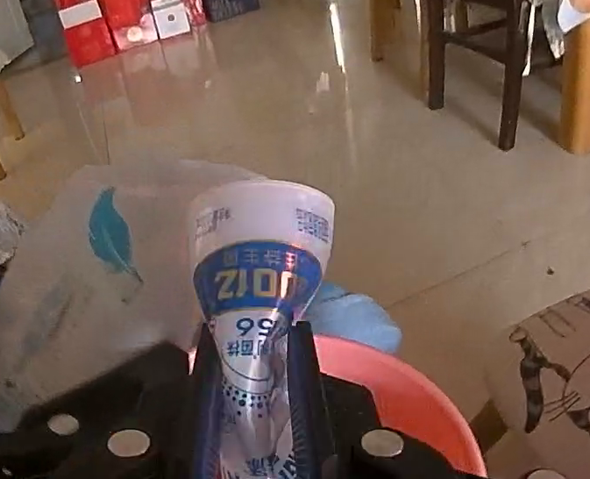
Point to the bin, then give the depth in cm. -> (440, 421), 25.9 cm
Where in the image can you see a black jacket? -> This photo doesn't show any black jacket.
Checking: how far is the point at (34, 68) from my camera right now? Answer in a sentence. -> I'd say 285.3 cm.
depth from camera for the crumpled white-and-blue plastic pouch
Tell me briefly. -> 11.4 cm, roughly.
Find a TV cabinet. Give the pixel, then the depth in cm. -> I can't see the TV cabinet here.
